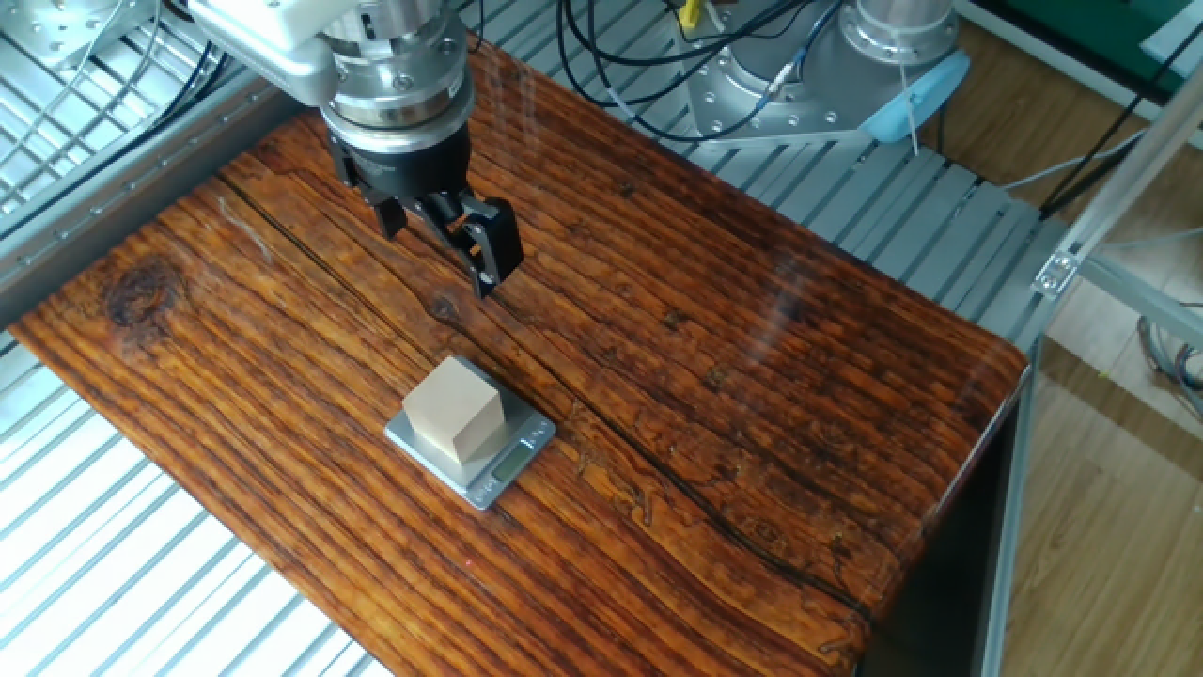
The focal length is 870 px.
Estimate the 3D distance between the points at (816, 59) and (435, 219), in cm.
52.1
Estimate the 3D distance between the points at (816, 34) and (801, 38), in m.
0.017
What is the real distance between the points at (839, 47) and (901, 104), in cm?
8.5
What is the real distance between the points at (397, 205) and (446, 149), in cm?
14.3
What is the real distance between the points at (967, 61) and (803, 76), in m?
0.163
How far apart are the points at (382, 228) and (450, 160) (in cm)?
14.5
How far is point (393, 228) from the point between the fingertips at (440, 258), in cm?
4.4
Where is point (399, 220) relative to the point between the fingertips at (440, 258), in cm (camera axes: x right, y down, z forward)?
-3.3, -2.9, 0.9
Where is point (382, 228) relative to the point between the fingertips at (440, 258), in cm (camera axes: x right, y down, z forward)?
-4.3, -2.2, -0.1
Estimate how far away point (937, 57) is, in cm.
82.7
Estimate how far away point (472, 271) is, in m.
0.594
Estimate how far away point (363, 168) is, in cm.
52.0
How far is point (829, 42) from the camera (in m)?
0.889
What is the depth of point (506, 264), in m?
0.579
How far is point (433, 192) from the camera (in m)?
0.547
